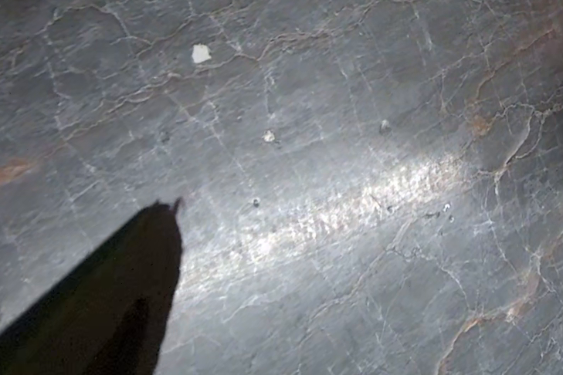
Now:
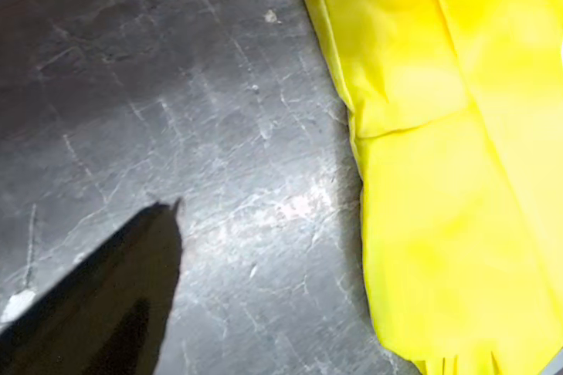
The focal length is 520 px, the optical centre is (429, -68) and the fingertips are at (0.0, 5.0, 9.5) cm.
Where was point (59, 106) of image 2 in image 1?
[88, 230]
